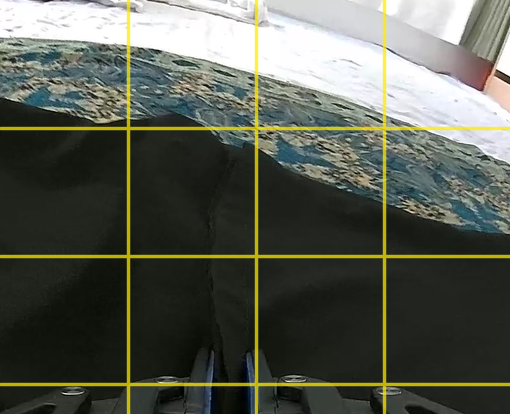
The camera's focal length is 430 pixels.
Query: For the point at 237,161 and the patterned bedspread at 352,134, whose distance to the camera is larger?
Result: The patterned bedspread at 352,134.
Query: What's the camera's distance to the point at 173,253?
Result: 20.1 centimeters.
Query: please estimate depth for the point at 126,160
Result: 25.2 centimeters.
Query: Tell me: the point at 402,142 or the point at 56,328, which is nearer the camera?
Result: The point at 56,328.
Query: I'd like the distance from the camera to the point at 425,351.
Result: 19.9 centimeters.
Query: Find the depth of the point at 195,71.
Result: 52.8 centimeters.
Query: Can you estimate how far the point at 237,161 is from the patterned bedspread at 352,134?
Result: 26.2 centimeters.
